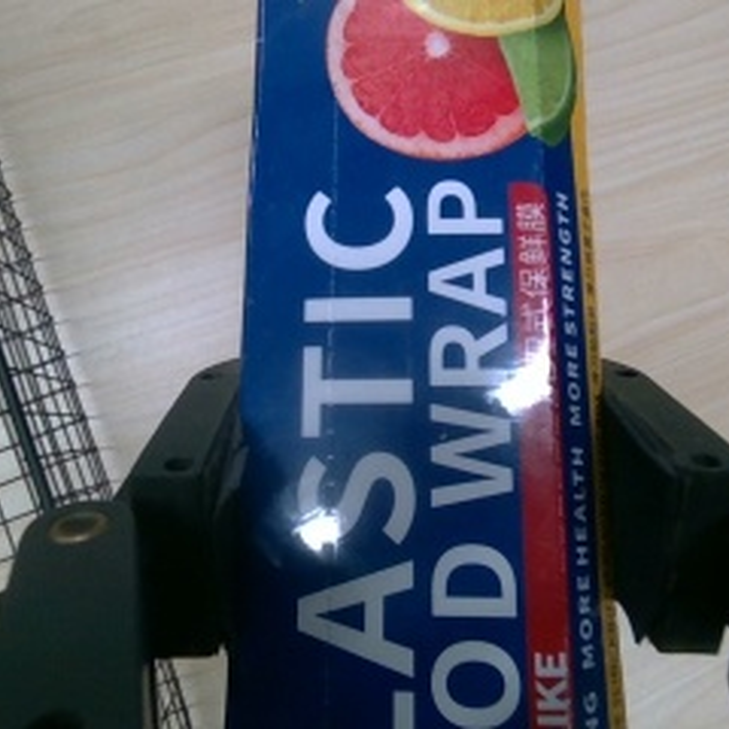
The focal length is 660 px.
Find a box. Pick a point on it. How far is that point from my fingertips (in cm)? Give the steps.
Where the fingertips would meet: at (405, 408), depth ~ 11.4 cm
Box: at (426, 615), depth ~ 7.7 cm
Forward = object depth - fingertip depth = 7.7 - 11.4 = -3.7 cm
Right of the fingertips ~ -0.1 cm
Down from the fingertips ~ 2.2 cm
Straight-line distance = sqrt(forward**2 + right**2 + down**2) = sqrt((-3.7)**2 + (-0.1)**2 + 2.2**2) = 4.3 cm
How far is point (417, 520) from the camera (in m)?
0.08
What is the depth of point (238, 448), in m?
0.08
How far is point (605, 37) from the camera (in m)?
0.29
